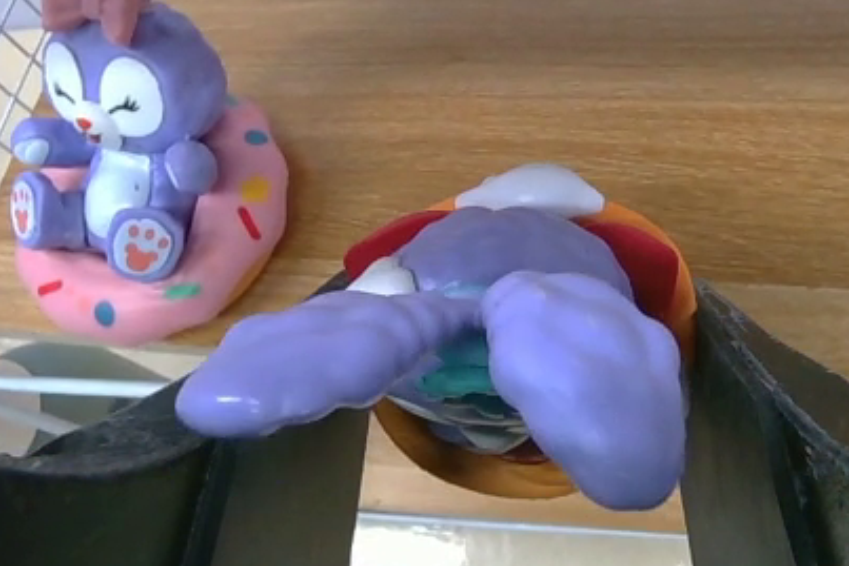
The purple bunny seen at [135, 81] sideways from the fingers: how far? Estimate: 74 mm to the left.
Is the red bow to your left, gripper-wise? Answer yes or no. yes
How far to go forward till I'm level with the purple bunny seen at [135, 81]? 36 mm.
Along the tool's pointing axis, how far past the tip is the red bow? 46 mm in the pointing direction.
